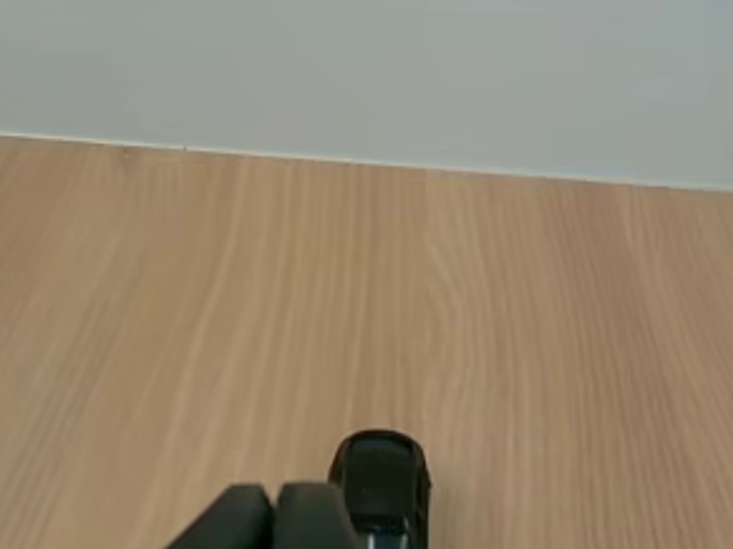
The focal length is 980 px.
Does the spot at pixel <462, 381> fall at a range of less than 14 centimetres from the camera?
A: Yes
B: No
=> B
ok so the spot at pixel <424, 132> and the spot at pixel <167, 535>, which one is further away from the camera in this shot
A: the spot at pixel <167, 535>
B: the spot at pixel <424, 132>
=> B
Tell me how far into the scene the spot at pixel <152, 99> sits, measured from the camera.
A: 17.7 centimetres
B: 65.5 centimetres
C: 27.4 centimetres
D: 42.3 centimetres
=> D
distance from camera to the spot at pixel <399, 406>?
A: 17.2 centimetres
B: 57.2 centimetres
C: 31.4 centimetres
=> C
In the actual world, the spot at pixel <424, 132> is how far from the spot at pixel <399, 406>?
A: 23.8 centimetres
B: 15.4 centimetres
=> B
